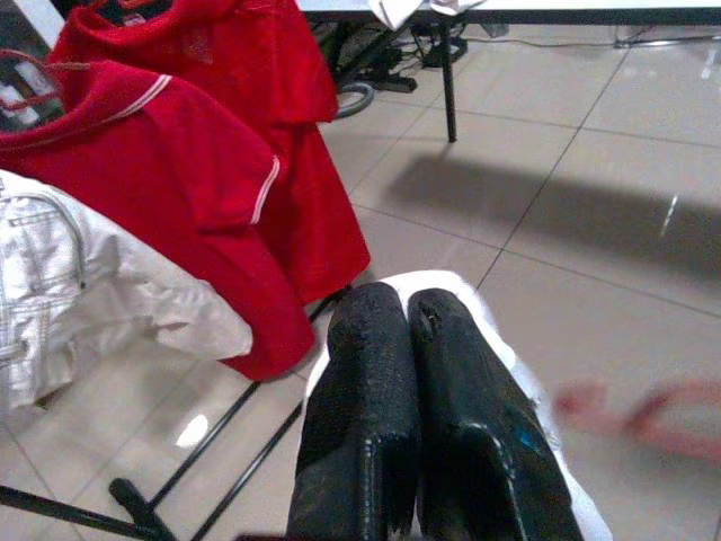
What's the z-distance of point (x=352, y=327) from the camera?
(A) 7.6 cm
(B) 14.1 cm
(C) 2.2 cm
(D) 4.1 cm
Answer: (A)
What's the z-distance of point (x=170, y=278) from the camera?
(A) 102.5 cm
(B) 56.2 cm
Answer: (B)
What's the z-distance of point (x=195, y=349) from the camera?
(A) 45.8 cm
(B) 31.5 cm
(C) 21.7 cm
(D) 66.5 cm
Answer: (D)
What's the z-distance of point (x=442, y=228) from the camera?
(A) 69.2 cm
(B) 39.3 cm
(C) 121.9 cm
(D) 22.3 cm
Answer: (C)
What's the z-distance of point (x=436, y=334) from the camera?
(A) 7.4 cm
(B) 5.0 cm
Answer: (A)
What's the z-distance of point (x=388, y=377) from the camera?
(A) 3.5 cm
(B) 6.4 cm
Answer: (B)
